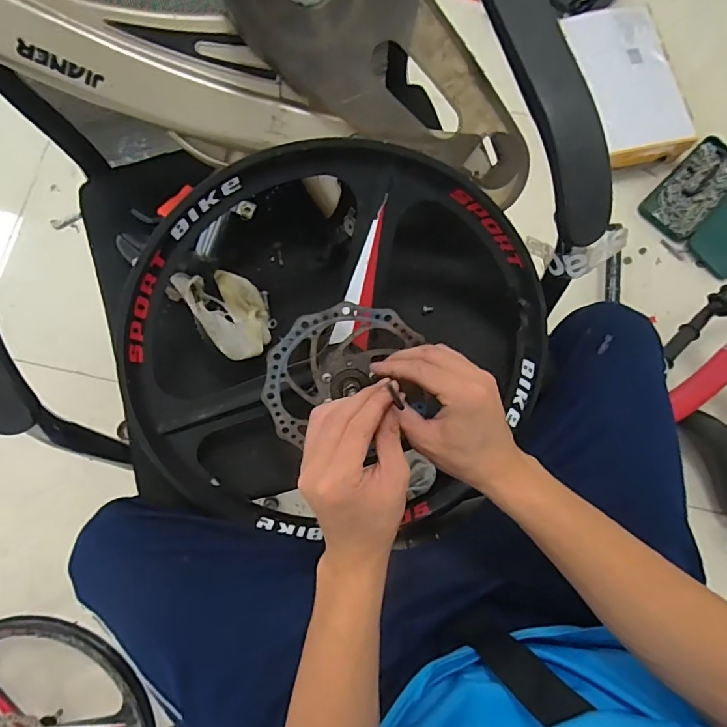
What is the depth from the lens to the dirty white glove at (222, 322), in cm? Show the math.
Edge pixels: (181, 273), (242, 360)
True span parallel to the image plane ≈ 11.3 cm
Apparent span = √((242 − 181)² + (360 − 273)²) = 106 px
Focal length ≈ 480 px
Depth = focal length × true span ÷ apparent span = 480 × 11.3 ÷ 106 = 51.2 cm
